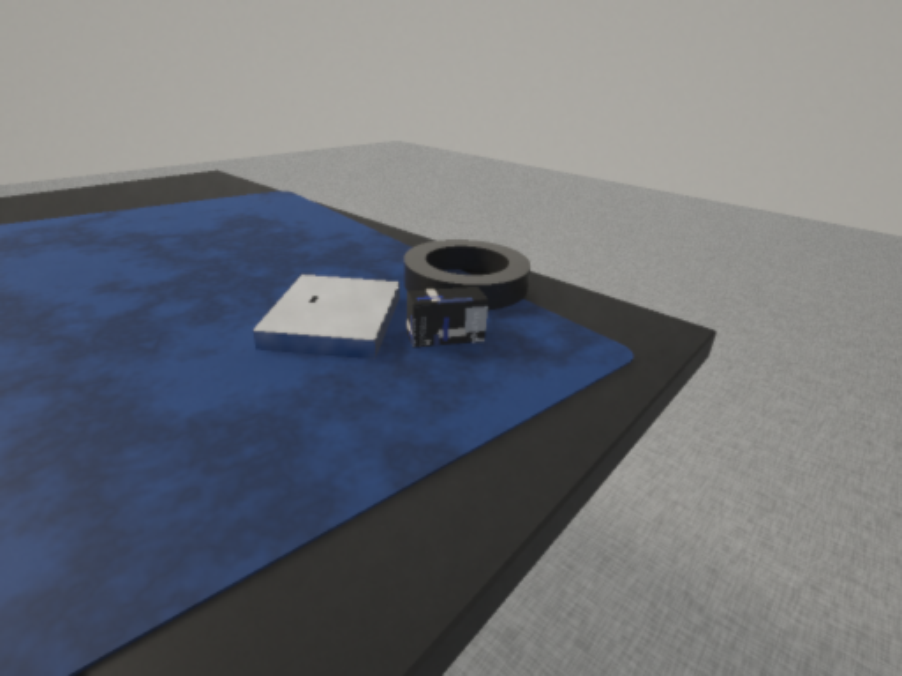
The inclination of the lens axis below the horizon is 29 degrees.
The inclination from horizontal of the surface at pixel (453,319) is 90 degrees.
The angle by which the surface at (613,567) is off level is 0 degrees.
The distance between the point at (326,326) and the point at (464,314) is 10cm.
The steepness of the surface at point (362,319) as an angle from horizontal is 0 degrees.
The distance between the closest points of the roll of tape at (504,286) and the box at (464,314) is 3cm.
